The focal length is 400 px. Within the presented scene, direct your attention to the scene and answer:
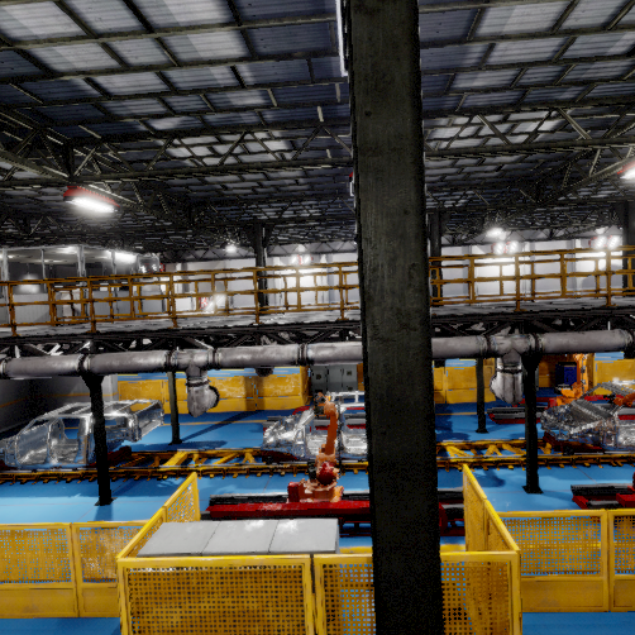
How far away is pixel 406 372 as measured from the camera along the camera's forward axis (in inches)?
99.8

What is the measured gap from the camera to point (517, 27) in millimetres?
6702

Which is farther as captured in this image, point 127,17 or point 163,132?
point 163,132

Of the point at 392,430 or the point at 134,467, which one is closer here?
the point at 392,430

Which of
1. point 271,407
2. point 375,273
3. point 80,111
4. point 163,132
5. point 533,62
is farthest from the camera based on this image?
point 271,407

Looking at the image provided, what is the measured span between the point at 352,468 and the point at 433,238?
10.6 meters

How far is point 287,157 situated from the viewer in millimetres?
12859

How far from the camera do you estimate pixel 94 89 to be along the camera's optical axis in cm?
838

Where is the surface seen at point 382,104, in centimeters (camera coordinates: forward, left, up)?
(245, -40, 130)

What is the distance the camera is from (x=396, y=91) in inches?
95.9

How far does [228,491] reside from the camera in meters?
10.3

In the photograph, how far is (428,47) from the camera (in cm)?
710

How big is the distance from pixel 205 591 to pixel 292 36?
7.99 m

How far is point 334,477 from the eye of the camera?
834 centimetres

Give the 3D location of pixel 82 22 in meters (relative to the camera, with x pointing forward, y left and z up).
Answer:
(6.34, 3.56, 4.50)

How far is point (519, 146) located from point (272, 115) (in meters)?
6.05

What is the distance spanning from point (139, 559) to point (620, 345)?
30.5 ft

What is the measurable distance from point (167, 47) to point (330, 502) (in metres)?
8.89

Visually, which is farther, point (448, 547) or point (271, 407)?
point (271, 407)

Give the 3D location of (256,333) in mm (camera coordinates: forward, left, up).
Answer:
(9550, 1408, -378)

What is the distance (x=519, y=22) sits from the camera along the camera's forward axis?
259 inches

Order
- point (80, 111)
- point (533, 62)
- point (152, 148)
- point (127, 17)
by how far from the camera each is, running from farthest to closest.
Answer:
point (152, 148) → point (80, 111) → point (533, 62) → point (127, 17)

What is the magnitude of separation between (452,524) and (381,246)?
7.60 metres
